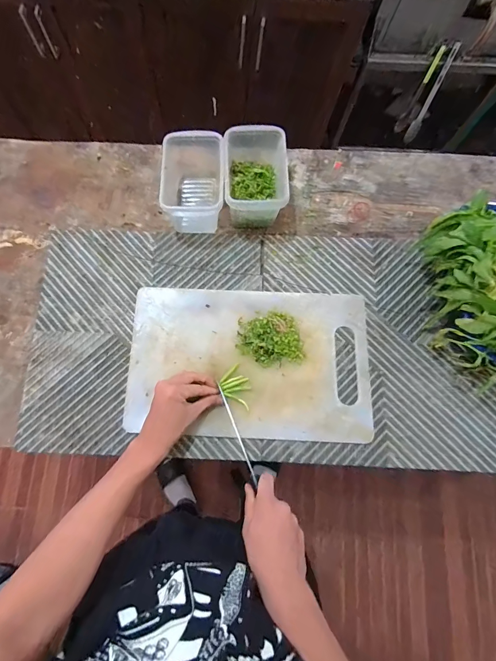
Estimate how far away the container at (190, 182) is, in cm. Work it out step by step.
Endpoints: (191, 130), (190, 233)
Physical size ≈ 18.6 cm
Apparent size = sqrt((191 - 190)^2 + (233 - 130)^2) = 103 px
Focal length ≈ 340 px
Depth = focal length * physical size / apparent size = 340 * 18.6 / 103 = 61.4 cm
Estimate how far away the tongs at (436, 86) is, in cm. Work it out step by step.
Endpoints: (460, 42), (405, 145)
Physical size ≈ 37.6 cm
Apparent size = sqrt((460 - 405)^2 + (145 - 42)^2) = 117 px
Depth = focal length * physical size / apparent size = 340 * 37.6 / 117 = 109.3 cm
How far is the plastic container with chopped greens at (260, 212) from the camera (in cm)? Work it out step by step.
Endpoints: (256, 125), (257, 227)
Physical size ≈ 18.4 cm
Apparent size = sqrt((257 - 256)^2 + (227 - 125)^2) = 102 px
Depth = focal length * physical size / apparent size = 340 * 18.4 / 102 = 61.3 cm
